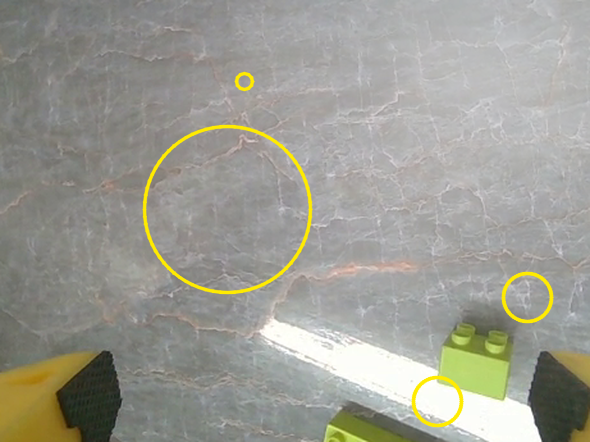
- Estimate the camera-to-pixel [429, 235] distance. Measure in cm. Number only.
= 27.4
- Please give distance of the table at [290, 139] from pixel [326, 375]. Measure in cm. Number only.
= 14.6
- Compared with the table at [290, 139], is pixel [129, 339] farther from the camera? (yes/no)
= yes
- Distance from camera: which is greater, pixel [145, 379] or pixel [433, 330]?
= pixel [145, 379]
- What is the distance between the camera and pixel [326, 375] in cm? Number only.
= 30.9
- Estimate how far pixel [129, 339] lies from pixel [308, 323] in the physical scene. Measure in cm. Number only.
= 15.1
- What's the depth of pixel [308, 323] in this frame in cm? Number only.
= 31.2
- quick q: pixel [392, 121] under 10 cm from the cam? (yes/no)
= no
